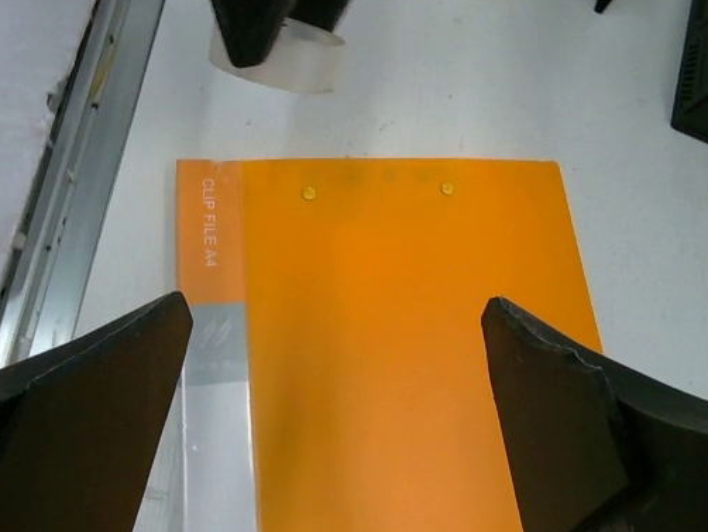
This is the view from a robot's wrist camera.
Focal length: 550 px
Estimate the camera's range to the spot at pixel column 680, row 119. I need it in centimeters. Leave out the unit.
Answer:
39.4
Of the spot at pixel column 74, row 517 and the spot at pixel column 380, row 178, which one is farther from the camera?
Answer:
spot at pixel column 380, row 178
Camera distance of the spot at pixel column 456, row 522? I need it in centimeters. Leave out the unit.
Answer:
29.1
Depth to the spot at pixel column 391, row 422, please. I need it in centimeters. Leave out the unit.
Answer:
29.7
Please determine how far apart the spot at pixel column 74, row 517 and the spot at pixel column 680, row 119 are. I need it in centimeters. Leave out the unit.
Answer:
44.0
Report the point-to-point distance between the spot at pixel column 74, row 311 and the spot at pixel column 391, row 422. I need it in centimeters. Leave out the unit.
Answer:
18.1
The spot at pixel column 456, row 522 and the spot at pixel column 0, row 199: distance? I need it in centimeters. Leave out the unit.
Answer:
30.3
